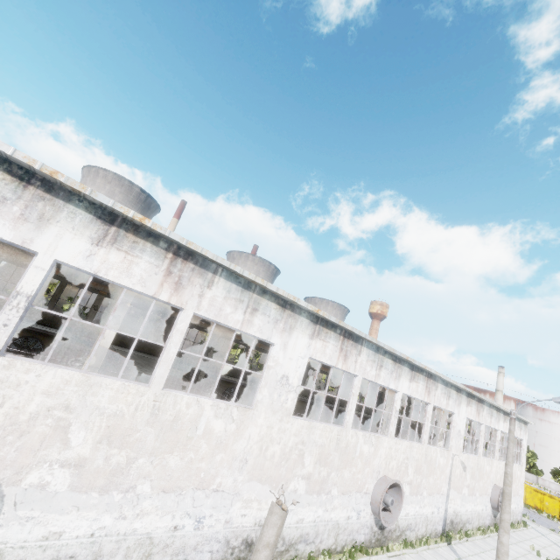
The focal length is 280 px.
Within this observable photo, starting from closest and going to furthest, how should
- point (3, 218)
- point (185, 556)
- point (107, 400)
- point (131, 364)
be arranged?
point (3, 218) → point (107, 400) → point (185, 556) → point (131, 364)

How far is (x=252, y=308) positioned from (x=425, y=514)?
18706 millimetres

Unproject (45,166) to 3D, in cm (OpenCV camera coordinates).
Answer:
(-595, -288, 711)

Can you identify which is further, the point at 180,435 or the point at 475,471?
the point at 475,471

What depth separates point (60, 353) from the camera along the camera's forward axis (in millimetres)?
21766

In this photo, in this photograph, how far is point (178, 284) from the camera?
9367 millimetres

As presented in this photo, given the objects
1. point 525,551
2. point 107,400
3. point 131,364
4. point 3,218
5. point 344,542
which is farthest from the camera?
point 525,551

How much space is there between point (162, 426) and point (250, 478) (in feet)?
14.1

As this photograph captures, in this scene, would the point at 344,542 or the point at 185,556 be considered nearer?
the point at 185,556

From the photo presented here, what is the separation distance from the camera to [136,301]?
22375 millimetres

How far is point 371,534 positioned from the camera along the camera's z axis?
1468 centimetres

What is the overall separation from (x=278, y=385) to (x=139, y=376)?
792 centimetres

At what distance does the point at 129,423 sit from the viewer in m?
8.34

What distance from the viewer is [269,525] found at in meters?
5.60

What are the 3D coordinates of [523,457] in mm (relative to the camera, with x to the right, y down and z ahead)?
(26218, 19063, 30125)

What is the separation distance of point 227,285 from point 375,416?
42.5 meters

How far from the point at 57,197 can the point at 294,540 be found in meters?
15.3

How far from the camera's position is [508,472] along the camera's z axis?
578 inches

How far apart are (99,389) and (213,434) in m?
4.08

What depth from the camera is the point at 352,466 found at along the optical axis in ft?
46.0

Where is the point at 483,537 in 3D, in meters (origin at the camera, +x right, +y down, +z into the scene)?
(15.50, 19.63, 21.33)

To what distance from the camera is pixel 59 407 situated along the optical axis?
292 inches

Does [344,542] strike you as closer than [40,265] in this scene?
No
